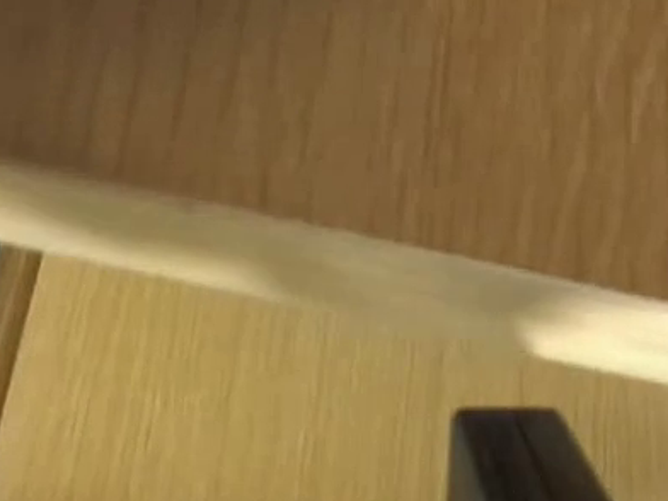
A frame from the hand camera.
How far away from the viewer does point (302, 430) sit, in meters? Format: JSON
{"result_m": 0.566}

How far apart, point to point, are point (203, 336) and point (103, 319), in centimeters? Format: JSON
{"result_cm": 4.7}

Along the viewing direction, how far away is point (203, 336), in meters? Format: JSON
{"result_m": 0.579}

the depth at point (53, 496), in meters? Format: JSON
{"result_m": 0.520}

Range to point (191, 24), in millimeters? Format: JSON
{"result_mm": 170}

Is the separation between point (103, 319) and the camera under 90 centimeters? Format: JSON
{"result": true}

